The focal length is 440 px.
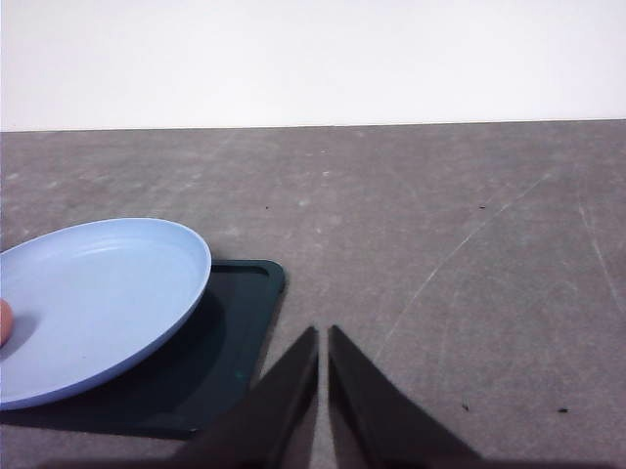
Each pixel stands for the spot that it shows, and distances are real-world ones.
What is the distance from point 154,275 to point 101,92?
20.09 inches

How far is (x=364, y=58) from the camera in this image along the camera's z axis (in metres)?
0.659

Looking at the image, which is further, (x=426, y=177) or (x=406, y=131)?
(x=406, y=131)

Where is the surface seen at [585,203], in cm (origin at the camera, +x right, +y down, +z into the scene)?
(26.7, -3.0, 45.0)

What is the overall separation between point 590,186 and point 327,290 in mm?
334

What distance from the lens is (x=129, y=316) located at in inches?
12.71

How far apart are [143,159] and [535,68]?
1.890 feet

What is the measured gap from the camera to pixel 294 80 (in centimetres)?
68.8

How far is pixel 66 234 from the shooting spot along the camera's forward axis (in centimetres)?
38.7

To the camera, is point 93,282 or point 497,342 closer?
point 497,342

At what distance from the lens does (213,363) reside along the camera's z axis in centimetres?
28.5

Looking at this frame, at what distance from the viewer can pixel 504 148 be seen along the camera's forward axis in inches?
23.48

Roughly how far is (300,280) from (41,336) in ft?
0.619

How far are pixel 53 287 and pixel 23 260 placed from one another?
41 millimetres

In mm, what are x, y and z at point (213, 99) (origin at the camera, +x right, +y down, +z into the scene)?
(-174, -217, 716)

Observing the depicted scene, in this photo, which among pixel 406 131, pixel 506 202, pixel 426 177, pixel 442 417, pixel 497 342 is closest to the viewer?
pixel 442 417

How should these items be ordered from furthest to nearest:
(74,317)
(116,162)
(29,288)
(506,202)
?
(116,162), (506,202), (29,288), (74,317)

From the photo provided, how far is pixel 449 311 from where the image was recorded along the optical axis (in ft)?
1.055

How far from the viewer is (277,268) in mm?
366

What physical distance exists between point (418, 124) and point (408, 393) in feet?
1.729

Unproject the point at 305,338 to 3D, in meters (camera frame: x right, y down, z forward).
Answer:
(-0.004, 0.027, 0.114)

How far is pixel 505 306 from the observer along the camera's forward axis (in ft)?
1.062

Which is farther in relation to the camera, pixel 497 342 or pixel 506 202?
pixel 506 202
